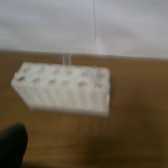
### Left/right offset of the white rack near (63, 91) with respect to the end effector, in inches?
About 3.2 inches left.

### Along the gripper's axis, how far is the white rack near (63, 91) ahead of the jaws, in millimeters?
About 162 millimeters, forward only.

